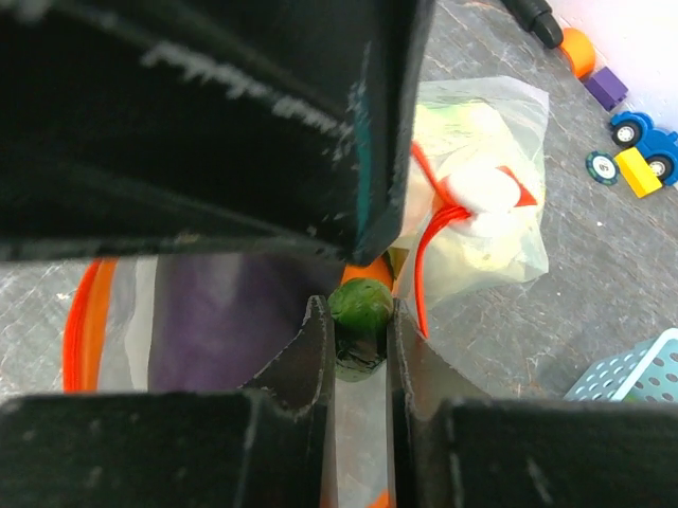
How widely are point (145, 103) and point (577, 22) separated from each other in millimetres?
598

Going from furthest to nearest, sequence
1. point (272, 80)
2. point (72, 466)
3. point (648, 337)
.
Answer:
point (648, 337), point (272, 80), point (72, 466)

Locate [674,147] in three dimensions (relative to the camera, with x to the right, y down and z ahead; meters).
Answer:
(0.346, -0.110, 0.446)

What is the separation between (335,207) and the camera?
7.8 cm

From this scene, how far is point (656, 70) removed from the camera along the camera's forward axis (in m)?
0.46

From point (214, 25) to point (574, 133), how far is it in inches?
19.86

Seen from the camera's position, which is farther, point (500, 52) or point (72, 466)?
point (500, 52)

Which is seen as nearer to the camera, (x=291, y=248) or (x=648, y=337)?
(x=291, y=248)

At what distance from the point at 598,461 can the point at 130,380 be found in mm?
320

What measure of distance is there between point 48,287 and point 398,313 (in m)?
0.28

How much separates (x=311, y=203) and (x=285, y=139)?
0.60 inches

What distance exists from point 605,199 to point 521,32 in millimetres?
217

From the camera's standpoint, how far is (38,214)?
0.152ft

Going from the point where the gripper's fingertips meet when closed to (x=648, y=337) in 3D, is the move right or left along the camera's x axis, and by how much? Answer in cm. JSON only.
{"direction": "right", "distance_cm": 27.0}

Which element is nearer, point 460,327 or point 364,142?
point 364,142

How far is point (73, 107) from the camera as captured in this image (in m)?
0.04

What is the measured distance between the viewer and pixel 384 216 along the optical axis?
0.277 feet

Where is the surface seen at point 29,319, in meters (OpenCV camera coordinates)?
(-0.196, 0.041, 0.303)

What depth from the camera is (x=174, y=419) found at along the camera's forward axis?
34mm

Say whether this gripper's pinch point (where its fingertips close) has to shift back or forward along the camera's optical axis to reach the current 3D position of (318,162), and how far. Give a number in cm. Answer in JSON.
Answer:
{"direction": "back", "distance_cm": 8.1}

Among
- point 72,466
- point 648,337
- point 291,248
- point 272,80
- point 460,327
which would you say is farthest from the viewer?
point 648,337

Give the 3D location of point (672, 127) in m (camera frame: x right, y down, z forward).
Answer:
(0.364, -0.139, 0.473)

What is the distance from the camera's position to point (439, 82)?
17.80 inches

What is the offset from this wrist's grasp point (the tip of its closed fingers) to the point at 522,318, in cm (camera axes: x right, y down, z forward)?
(14.5, 3.6, 22.3)

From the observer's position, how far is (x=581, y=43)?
49.4 cm

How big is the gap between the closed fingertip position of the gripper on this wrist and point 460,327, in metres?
0.23

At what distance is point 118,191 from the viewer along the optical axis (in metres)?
0.05
